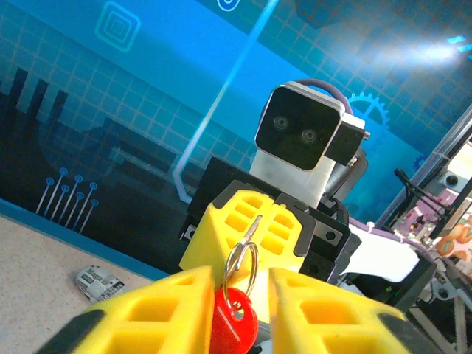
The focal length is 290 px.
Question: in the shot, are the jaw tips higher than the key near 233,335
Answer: yes

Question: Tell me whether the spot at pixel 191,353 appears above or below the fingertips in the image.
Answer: below

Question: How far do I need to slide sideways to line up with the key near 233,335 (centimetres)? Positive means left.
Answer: 0.2

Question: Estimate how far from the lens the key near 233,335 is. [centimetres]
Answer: 9.1

